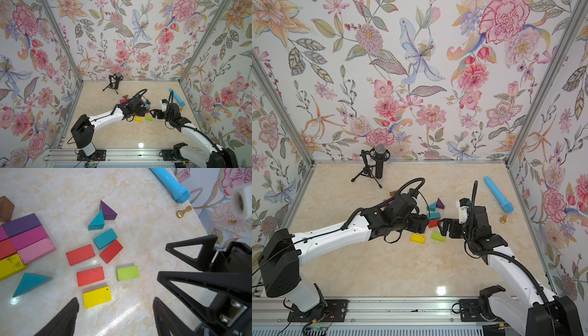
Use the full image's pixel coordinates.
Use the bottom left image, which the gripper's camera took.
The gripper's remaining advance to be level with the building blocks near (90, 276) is 11 centimetres.
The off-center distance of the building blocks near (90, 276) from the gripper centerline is 6 centimetres to the left.
